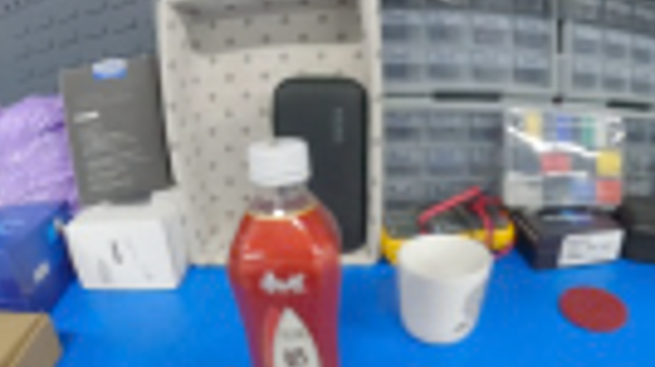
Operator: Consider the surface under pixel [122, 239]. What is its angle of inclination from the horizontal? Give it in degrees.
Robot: 90°.
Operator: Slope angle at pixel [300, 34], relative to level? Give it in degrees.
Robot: 88°.
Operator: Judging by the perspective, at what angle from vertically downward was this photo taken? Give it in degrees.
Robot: 72°.
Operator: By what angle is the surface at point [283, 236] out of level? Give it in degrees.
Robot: 58°.
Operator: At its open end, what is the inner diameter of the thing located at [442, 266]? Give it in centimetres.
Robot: 7.7 centimeters.
